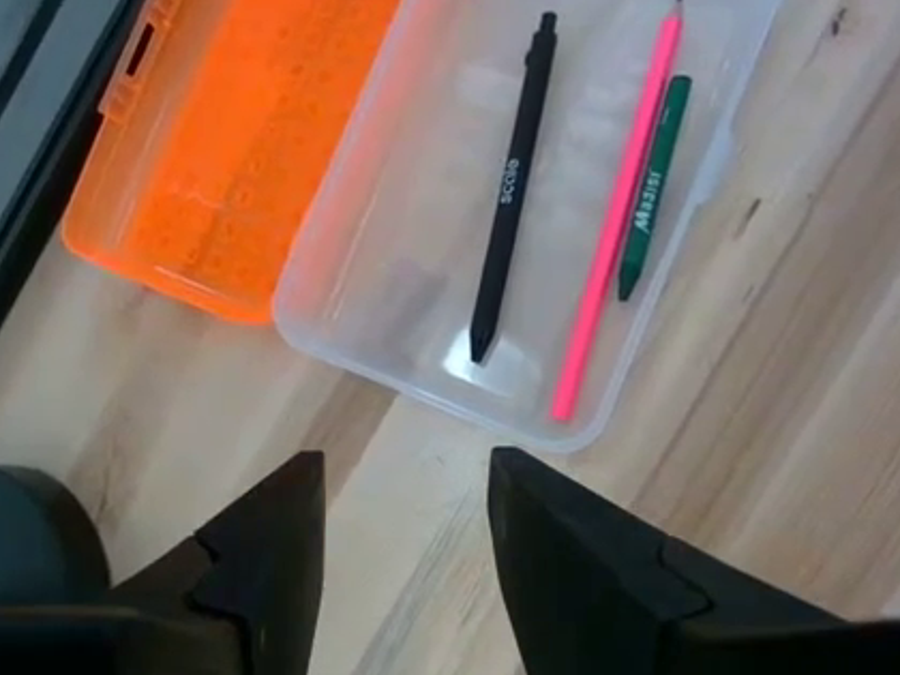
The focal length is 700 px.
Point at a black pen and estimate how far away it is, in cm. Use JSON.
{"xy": [513, 185], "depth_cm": 27.4}
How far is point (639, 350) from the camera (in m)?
0.256
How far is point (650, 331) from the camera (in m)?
0.256
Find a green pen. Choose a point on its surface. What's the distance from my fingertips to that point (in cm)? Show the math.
Where the fingertips would meet: at (412, 484), depth ~ 11.0 cm
Green pen: at (654, 185), depth ~ 25.5 cm
Forward = object depth - fingertip depth = 25.5 - 11.0 = 14.5 cm
Right of the fingertips ~ 10.3 cm
Down from the fingertips ~ -8.5 cm
Straight-line distance = sqrt(forward**2 + right**2 + down**2) = sqrt(14.5**2 + 10.3**2 + (-8.5)**2) = 19.7 cm
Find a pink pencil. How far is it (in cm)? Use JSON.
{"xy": [616, 217], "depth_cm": 26.0}
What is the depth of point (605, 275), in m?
0.259
